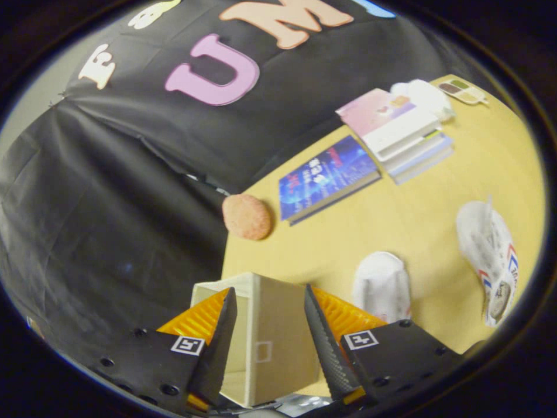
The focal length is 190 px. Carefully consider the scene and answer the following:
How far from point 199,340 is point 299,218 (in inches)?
17.26

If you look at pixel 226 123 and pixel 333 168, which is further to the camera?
pixel 226 123

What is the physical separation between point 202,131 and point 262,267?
0.601 meters

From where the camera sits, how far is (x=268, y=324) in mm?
204

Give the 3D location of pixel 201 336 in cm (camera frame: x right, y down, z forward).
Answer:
(-3.7, 7.2, 6.8)

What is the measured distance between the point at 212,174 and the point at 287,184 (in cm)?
42.4

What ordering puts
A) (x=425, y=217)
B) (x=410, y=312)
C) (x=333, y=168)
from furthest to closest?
(x=333, y=168) > (x=425, y=217) > (x=410, y=312)

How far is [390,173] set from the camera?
1.063 ft

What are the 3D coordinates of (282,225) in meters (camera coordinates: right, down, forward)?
(0.011, 0.051, 0.535)

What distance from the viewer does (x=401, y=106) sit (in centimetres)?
29.6

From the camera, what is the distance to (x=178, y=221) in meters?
0.686

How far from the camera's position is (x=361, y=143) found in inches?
17.73

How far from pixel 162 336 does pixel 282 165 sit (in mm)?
699

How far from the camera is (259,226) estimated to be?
1.703ft

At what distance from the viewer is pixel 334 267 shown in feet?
1.189

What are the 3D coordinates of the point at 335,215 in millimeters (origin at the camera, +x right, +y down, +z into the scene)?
(128, 15, 418)

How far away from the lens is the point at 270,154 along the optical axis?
2.436 feet

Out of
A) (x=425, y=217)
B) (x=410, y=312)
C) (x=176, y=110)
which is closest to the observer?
(x=410, y=312)

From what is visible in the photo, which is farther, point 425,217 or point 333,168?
point 333,168

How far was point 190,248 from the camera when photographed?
682mm

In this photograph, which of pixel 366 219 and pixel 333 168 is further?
pixel 333 168

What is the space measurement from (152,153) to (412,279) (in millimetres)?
949

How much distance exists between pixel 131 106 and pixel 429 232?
39.66 inches
